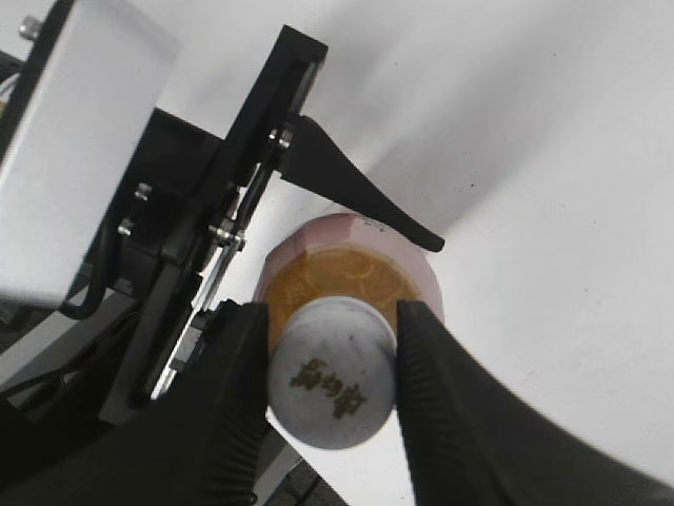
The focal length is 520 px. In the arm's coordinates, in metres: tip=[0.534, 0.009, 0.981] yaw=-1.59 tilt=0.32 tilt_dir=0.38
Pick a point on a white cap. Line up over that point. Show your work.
White cap: pixel (333, 358)
Going straight down, the gripper lands at: (334, 342)
Offset right in the image ≈ 0.001 m
Offset up in the image ≈ 0.002 m
Image right, in the arm's axes = (cos(yaw), sin(yaw)) = (cos(-1.59), sin(-1.59)) = (-0.019, -1.000)
Image up, in the arm's axes = (-sin(yaw), cos(yaw)) = (1.000, -0.019)
Move = offset right × image right + offset up × image up = 0.001 × (-0.019, -1.000) + 0.002 × (1.000, -0.019) = (0.002, -0.001) m
Goal = tip + move = (0.534, 0.009) + (0.002, -0.001) = (0.536, 0.008) m
Length of the move = √(0.002² + (-0.001)²) = 0.002 m
Already lined up (within 0.02 m)? 0.002 < 0.02, so yes
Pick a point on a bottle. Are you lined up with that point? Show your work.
Bottle: pixel (333, 281)
Going straight down, the gripper lands at: (334, 342)
Offset right in the image ≈ -0.003 m
Offset up in the image ≈ 0.009 m
Image right, in the arm's axes = (cos(yaw), sin(yaw)) = (cos(-1.59), sin(-1.59)) = (-0.019, -1.000)
Image up, in the arm's axes = (-sin(yaw), cos(yaw)) = (1.000, -0.019)
Move = offset right × image right + offset up × image up = -0.003 × (-0.019, -1.000) + 0.009 × (1.000, -0.019) = (0.009, 0.003) m
Goal = tip + move = (0.534, 0.009) + (0.009, 0.003) = (0.543, 0.012) m
Length of the move = √(0.009² + 0.003²) = 0.009 m
Lined up (within 0.02 m)? 0.009 < 0.02, so yes
